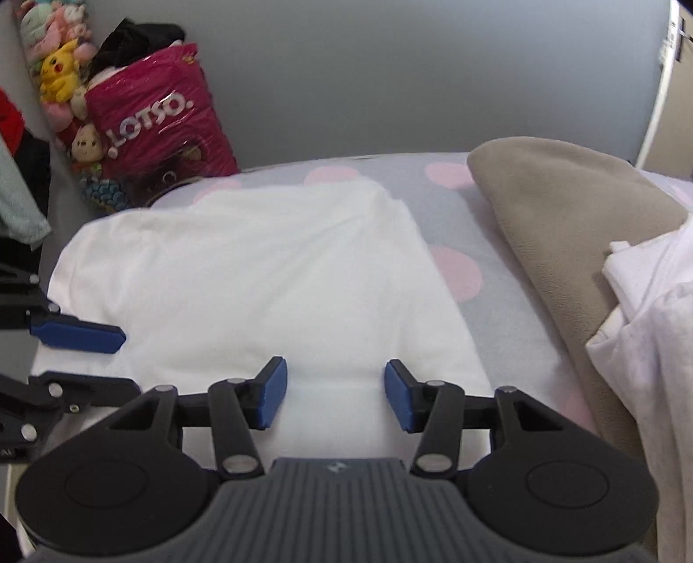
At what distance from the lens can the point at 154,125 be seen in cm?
77.6

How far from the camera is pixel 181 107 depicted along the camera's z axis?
790 millimetres

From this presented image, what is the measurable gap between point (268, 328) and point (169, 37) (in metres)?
1.071

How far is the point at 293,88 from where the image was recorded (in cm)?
98.0

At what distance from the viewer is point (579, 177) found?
9.89 inches

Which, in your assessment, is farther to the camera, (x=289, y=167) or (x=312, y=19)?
(x=312, y=19)

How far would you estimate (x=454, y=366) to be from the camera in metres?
0.145

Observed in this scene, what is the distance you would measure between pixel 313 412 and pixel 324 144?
116.1cm

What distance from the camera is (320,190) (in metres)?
0.230

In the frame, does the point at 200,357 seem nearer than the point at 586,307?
Yes

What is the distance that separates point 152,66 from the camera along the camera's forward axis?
0.681 m

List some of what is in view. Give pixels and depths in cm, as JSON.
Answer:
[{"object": "red LOTSO bag", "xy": [155, 117], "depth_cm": 76.2}, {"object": "tan blanket", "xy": [565, 214], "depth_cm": 23.1}, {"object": "white garment", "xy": [256, 280], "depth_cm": 17.5}]

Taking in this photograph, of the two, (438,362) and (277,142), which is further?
(277,142)

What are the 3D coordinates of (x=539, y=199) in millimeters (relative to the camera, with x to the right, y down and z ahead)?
(167, -72, 247)

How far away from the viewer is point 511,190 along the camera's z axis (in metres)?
0.262

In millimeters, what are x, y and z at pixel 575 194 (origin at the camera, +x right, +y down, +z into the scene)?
(206, -79, 239)

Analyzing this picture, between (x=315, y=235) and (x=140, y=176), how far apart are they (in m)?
0.966

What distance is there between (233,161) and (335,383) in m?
1.032
